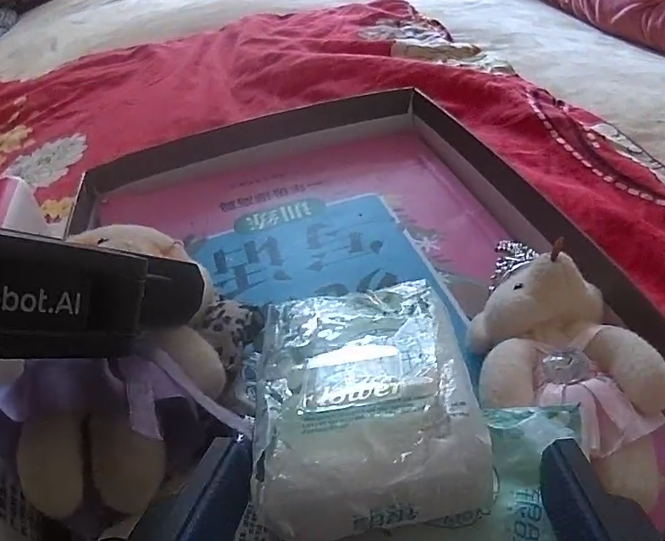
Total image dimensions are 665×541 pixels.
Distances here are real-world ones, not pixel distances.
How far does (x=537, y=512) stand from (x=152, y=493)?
10.0cm

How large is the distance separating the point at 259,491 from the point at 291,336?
0.051 m

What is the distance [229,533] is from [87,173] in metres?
0.273

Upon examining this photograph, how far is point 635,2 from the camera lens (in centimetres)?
51.8

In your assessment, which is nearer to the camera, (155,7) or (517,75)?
(517,75)

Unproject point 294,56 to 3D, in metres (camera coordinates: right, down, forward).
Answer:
(-0.039, -0.199, 0.459)

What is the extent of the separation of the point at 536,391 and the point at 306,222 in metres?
0.164

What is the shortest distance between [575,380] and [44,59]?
3.071 ft

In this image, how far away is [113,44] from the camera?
2.365ft

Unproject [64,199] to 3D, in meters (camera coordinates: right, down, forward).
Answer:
(-0.199, -0.054, 0.349)

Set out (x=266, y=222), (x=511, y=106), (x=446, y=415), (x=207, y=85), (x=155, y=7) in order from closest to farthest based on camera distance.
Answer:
1. (x=446, y=415)
2. (x=266, y=222)
3. (x=511, y=106)
4. (x=207, y=85)
5. (x=155, y=7)

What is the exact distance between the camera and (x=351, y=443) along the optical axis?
4.58 inches

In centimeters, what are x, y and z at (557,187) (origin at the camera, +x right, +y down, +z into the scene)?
(12.8, -4.9, 27.9)

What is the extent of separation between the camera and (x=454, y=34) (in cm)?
56.1

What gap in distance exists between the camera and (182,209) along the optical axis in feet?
1.003

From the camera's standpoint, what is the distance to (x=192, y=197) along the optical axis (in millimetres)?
312

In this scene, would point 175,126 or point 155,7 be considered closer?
point 175,126

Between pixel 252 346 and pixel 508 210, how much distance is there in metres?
0.158

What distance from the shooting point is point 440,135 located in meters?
0.317

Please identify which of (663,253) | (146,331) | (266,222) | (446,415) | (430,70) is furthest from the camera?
(430,70)

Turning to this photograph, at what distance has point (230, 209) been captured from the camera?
11.85 inches

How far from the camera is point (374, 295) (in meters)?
0.167

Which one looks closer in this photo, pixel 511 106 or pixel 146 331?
pixel 146 331
